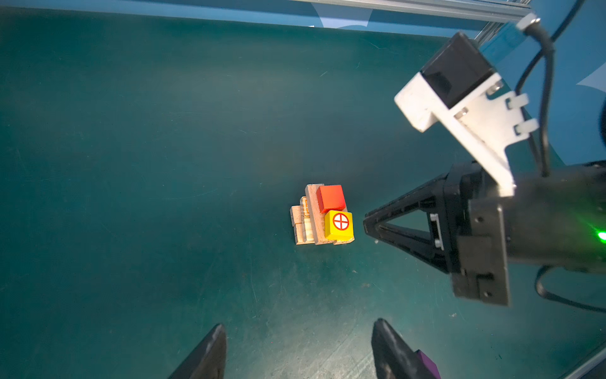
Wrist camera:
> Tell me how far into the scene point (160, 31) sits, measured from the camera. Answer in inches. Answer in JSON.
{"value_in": 14.5}
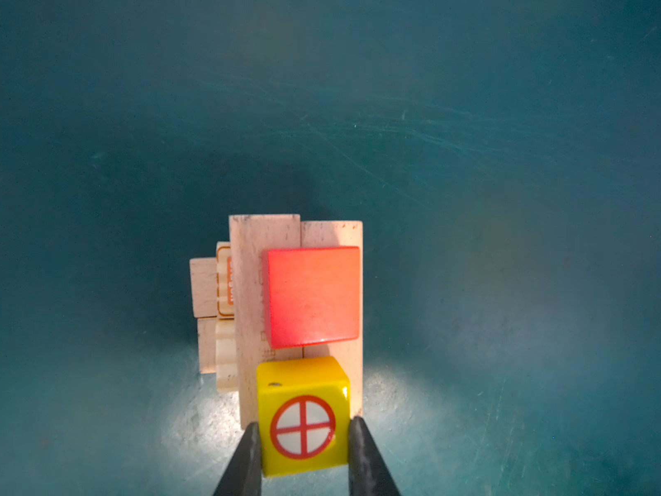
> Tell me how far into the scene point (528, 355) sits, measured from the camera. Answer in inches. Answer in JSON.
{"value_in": 7.7}
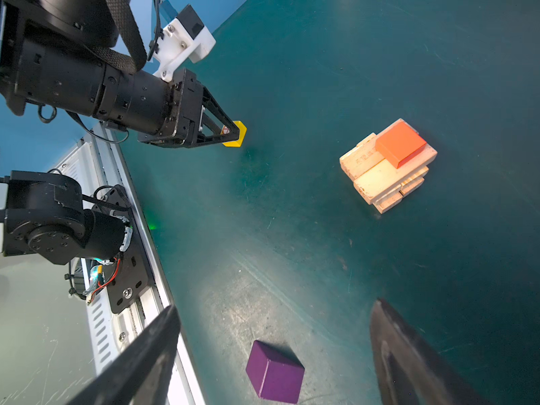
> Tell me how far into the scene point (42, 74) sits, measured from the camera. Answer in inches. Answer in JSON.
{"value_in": 5.7}
